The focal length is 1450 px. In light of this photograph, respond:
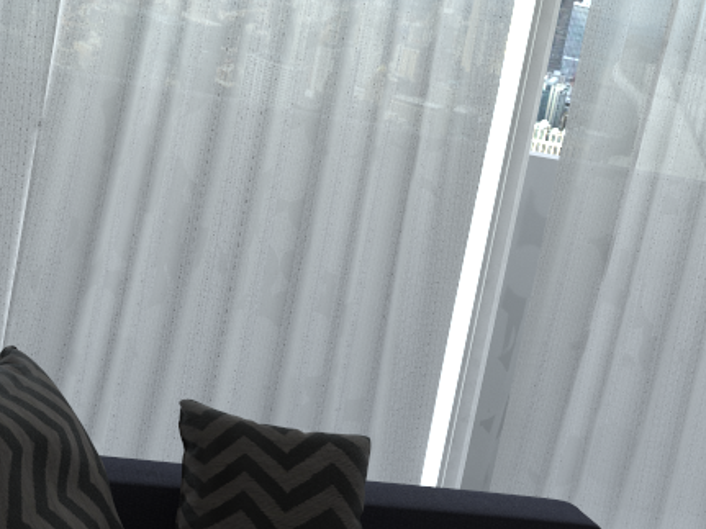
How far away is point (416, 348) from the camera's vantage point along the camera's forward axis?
3722 mm

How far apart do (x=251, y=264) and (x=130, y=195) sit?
0.35 m

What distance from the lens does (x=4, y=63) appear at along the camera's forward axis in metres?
3.26

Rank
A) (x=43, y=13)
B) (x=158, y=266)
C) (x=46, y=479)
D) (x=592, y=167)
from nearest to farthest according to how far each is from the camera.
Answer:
(x=46, y=479) → (x=43, y=13) → (x=158, y=266) → (x=592, y=167)

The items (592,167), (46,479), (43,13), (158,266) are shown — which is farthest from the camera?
(592,167)

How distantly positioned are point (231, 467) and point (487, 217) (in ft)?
4.11

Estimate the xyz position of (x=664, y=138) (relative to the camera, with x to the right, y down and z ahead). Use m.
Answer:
(0.80, -0.33, 3.74)

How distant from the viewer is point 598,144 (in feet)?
12.3

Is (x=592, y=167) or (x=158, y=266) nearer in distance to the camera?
(x=158, y=266)

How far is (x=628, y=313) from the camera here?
3872mm

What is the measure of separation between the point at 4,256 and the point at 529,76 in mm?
1408

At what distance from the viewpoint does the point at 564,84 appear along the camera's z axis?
388 centimetres

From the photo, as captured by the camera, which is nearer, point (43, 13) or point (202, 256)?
point (43, 13)

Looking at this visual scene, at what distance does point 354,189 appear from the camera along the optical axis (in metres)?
3.58

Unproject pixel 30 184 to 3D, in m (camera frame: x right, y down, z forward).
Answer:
(-0.75, -0.19, 3.34)

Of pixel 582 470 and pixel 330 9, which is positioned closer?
pixel 330 9

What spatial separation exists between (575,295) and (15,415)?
1724mm

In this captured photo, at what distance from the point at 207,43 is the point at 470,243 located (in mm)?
901

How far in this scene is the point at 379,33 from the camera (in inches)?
139

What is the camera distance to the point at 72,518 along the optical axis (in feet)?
8.31

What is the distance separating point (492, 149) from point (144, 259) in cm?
96

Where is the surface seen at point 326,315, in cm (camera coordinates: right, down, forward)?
(-7, 13, 363)

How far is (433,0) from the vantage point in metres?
3.51
